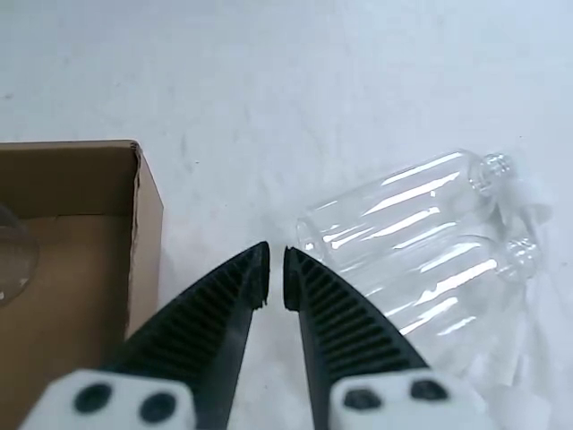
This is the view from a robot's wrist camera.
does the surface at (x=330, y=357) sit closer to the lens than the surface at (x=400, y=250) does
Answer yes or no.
Yes

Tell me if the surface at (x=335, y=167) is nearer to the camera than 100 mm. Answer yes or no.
No

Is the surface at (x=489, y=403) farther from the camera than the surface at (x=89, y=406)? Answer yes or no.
Yes

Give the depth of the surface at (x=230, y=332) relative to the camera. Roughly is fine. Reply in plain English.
Looks like 102 mm.

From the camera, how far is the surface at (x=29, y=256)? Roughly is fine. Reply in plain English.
Maybe 198 mm.

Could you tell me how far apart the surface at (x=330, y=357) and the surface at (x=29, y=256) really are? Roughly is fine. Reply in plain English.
About 176 mm apart.

